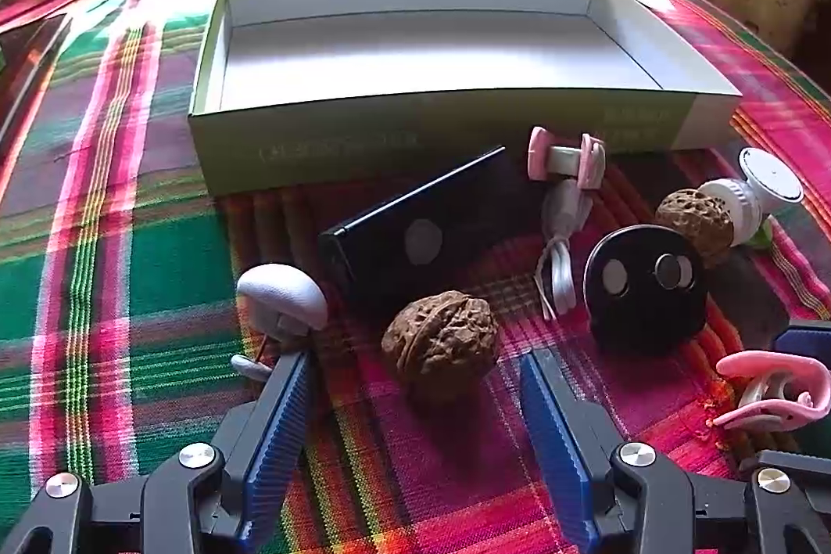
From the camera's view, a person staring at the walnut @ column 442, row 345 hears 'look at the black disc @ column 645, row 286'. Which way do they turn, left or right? right
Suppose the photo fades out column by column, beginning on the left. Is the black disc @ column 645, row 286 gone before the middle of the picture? no
